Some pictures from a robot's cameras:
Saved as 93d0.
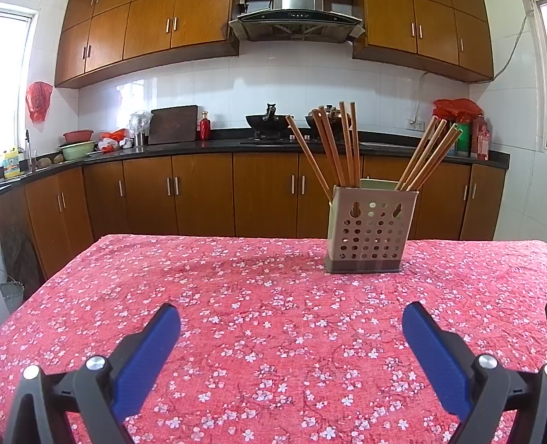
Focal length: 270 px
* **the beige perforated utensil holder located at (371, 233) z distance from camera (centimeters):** 40.2
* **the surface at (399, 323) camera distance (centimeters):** 29.4
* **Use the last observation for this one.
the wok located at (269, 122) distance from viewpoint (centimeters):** 160.4
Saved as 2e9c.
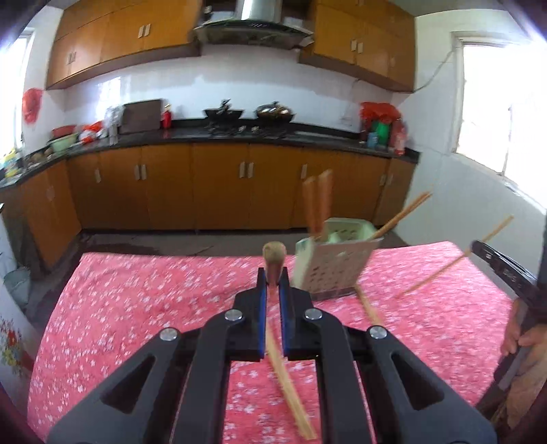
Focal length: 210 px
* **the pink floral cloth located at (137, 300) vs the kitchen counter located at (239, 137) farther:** kitchen counter
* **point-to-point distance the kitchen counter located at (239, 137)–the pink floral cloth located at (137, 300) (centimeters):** 121.1
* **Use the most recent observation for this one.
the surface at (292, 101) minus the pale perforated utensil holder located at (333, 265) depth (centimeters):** 139.2
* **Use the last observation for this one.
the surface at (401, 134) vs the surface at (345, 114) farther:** surface at (345, 114)
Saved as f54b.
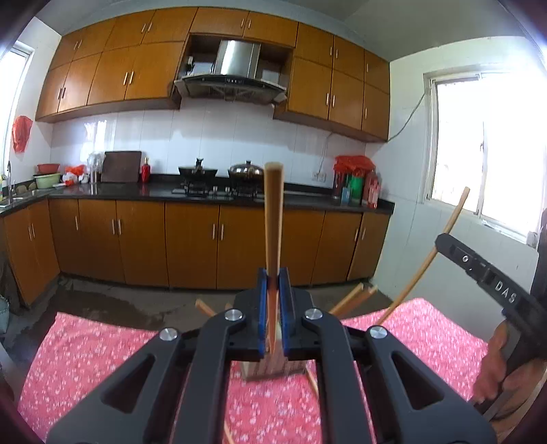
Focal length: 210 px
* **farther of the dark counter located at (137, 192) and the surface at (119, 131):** surface at (119, 131)
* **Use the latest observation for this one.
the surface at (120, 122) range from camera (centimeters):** 145.6
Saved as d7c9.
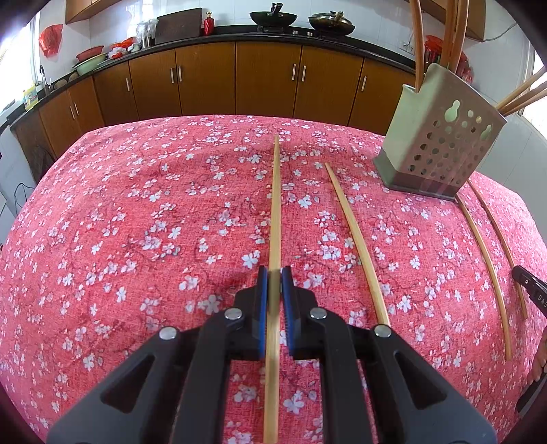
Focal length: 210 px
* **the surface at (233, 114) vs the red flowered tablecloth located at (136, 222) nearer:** red flowered tablecloth located at (136, 222)
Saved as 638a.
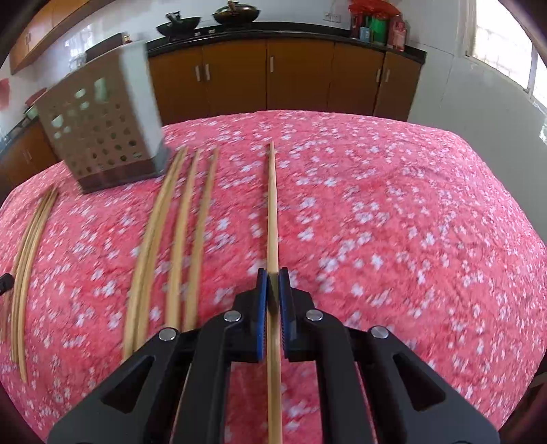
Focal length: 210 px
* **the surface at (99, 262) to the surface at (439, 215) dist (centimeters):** 32.3
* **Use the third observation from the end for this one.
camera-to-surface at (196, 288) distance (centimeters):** 159.3
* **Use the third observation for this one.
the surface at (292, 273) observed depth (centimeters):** 170.8
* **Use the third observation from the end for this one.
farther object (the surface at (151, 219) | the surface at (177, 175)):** surface at (177, 175)
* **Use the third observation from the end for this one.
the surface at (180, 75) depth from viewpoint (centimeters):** 127.7
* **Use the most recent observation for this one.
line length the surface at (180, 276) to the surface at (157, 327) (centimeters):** 3.9
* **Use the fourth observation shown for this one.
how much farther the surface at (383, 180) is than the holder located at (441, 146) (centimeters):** 5.5
